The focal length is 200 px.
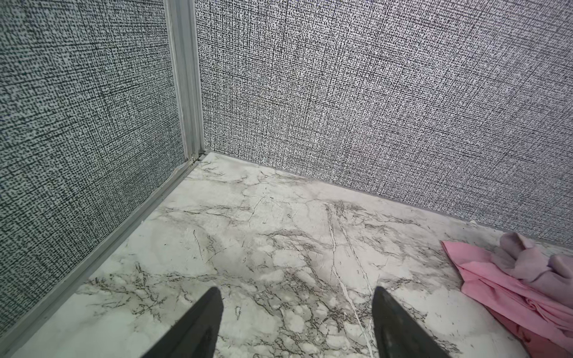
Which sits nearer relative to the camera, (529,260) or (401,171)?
(529,260)

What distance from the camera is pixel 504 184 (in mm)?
533

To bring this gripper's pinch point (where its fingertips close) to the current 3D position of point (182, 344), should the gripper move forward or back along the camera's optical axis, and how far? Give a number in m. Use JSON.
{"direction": "back", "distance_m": 0.030}

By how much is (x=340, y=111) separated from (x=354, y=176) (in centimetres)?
17.9

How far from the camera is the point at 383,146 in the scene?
521 millimetres

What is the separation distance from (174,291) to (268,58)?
447 millimetres

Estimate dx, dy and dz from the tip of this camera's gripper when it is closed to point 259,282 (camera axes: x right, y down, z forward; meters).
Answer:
(-0.054, 0.095, 0.221)

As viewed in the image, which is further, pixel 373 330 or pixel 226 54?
pixel 226 54

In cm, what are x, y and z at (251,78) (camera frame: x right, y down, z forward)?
(-10.1, -23.2, 47.1)

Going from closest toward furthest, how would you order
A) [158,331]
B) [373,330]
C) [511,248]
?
1. [373,330]
2. [158,331]
3. [511,248]

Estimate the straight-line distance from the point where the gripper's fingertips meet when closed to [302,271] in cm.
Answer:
26.6

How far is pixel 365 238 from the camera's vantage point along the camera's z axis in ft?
1.407

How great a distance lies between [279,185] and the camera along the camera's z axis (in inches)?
19.75

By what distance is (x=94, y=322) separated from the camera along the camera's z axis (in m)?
0.240

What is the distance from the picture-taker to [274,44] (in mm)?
427

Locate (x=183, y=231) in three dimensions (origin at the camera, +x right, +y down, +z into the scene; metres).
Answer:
(-0.196, 0.079, 0.352)

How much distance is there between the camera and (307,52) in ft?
1.405

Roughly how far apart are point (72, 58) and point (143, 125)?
0.471ft

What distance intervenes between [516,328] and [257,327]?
0.413 m

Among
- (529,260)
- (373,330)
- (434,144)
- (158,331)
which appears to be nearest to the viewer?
(373,330)

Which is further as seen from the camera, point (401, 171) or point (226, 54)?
point (401, 171)

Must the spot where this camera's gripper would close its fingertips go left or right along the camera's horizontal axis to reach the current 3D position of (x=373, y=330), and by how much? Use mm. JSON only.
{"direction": "right", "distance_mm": 28}

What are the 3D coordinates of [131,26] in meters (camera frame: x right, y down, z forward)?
(-0.267, -0.241, 0.327)

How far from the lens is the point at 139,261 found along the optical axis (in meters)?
0.301

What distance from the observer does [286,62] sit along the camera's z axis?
0.443 metres

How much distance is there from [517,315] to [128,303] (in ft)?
1.871

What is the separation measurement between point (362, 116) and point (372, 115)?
24 mm
